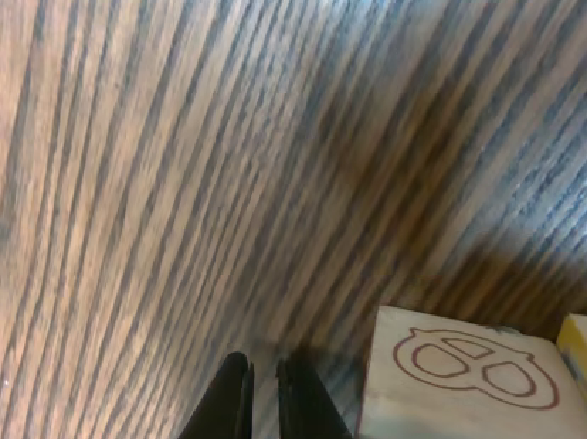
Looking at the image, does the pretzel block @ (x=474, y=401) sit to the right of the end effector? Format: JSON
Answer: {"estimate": true}
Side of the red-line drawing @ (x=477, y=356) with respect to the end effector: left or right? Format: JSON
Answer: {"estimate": "right"}
